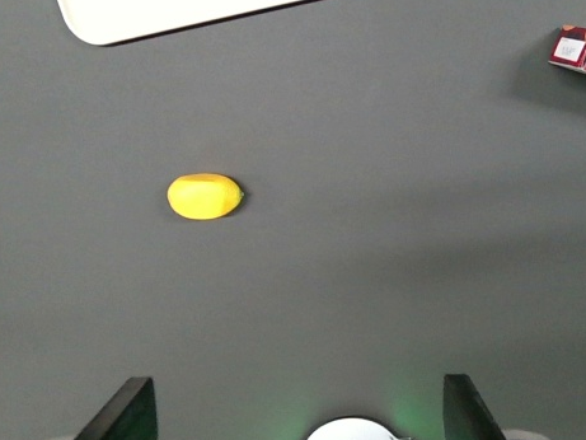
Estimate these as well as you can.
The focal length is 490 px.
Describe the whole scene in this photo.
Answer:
A yellow, lemon-like fruit lies on a plain grey surface, seen from above. Part of a white object with a rounded corner shows at the top left, and a small red box with a white label is at the upper right edge. Two dark gripper fingers and part of a rounded white object appear along the bottom.
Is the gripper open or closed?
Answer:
The gripper is open, with its two fingers spread wide apart.
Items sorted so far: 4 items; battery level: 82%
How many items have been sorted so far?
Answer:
So far, 4 items have been sorted.
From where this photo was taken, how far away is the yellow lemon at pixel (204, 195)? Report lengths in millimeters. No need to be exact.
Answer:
571
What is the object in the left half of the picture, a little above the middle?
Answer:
It is a yellow, lemon-like fruit.
